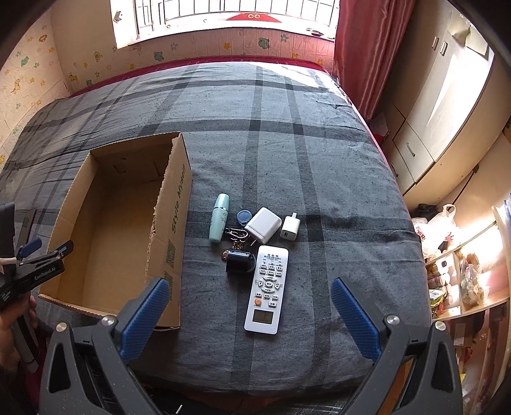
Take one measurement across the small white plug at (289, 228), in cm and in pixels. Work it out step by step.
Real size ≈ 5.0 cm
Edge pixels: (286, 239), (295, 212)
Size in pixels = √((295 - 286)² + (239 - 212)²) = 28 px
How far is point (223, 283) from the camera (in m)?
0.285
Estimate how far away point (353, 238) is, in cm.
32.4
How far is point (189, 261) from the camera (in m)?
0.299
